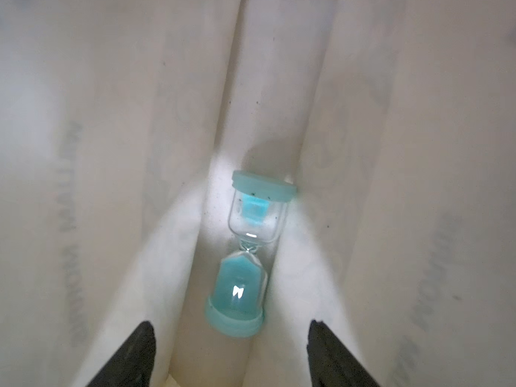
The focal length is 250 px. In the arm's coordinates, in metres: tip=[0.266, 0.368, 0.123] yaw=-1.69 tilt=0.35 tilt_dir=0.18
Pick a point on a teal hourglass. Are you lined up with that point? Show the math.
Teal hourglass: at (249, 251)
Going straight down, the gripper lands at: (256, 244)
Offset right in the image: about -0.005 m
Offset up in the image: about -0.006 m
Image right, in the arm's axes = (cos(yaw), sin(yaw)) = (cos(-1.69), sin(-1.69)) = (-0.119, -0.993)
Image up, in the arm's axes = (-sin(yaw), cos(yaw)) = (0.993, -0.119)
Move = offset right * image right + offset up * image up = -0.005 * (-0.119, -0.993) + (-0.006) * (0.993, -0.119) = (-0.005, 0.006) m
Target = tip + move = (0.266, 0.368) + (-0.005, 0.006) = (0.261, 0.374) m
Length of the move = sqrt((-0.005)^2 + 0.006^2) = 0.008 m
Lined up (within 0.02 m)? 0.008 < 0.02, so yes
